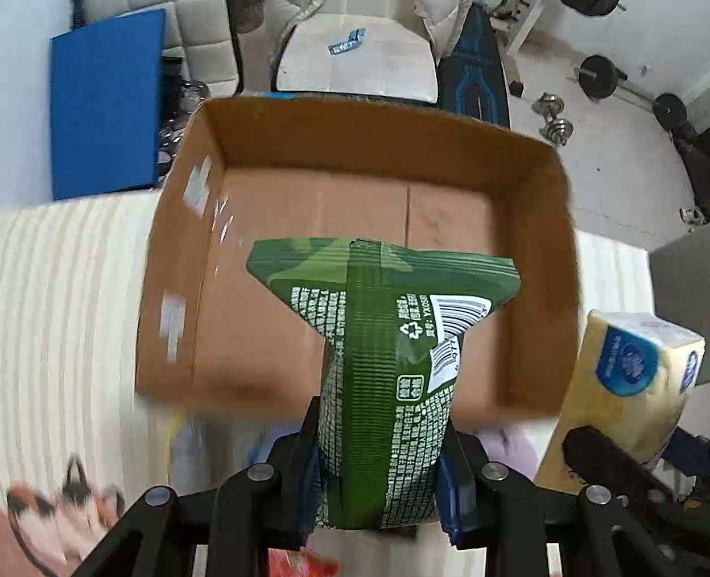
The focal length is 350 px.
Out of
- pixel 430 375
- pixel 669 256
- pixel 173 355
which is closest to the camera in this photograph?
pixel 430 375

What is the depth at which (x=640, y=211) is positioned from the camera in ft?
4.08

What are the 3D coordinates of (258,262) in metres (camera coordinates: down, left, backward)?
(-0.007, 0.025, -0.088)

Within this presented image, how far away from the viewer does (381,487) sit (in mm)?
82

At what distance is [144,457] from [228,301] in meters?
0.19

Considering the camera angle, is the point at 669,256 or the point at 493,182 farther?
the point at 669,256

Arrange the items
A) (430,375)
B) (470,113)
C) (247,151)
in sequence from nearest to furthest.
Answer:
(430,375)
(247,151)
(470,113)

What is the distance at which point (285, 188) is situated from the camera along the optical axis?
341 millimetres

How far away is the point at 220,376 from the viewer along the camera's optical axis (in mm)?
300

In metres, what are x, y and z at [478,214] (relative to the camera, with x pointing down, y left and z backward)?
(-0.081, -0.131, -0.356)

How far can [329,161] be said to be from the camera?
33.3cm

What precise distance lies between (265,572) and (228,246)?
0.31 meters

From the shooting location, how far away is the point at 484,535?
2.31 inches

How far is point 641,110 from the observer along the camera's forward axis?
145.0cm

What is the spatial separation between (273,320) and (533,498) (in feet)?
0.93

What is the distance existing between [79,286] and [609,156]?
1.94m

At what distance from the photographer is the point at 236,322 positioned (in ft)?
1.03

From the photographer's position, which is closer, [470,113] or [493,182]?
[493,182]

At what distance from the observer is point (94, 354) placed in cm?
29.1

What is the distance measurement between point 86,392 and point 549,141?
1650 mm

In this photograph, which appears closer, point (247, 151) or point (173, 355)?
point (173, 355)

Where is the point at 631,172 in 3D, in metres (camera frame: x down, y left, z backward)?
(-0.621, -1.383, -1.291)

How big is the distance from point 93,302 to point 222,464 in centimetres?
22.1
